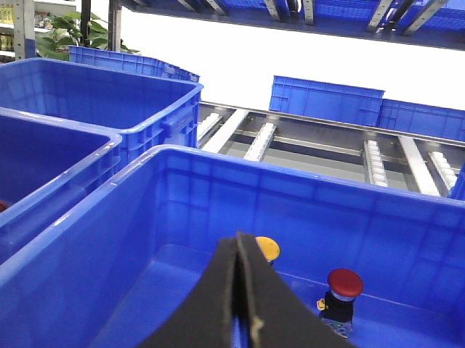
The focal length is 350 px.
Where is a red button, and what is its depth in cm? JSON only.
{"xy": [344, 282], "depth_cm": 38.3}
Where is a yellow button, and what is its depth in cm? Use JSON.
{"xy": [270, 248], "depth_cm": 41.8}
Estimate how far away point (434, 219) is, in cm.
39.6
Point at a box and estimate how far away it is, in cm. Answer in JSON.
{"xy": [109, 271], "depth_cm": 38.0}
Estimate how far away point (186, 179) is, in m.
0.464
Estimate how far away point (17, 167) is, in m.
0.503
